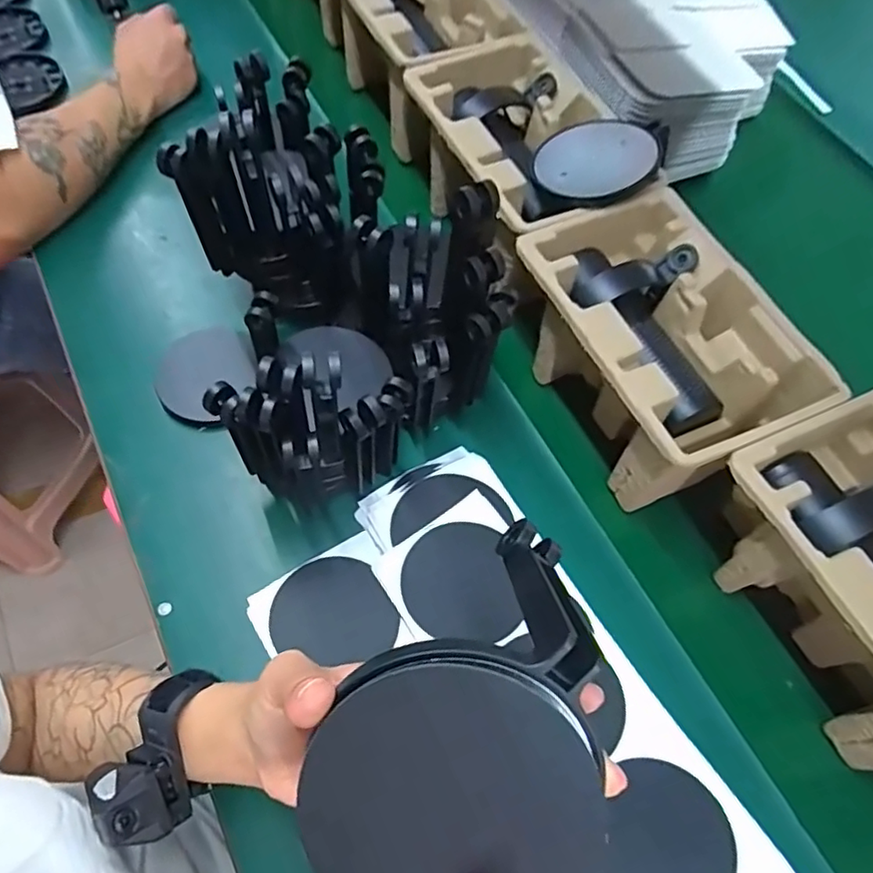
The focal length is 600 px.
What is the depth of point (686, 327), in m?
0.433
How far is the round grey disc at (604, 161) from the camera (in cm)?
49.8
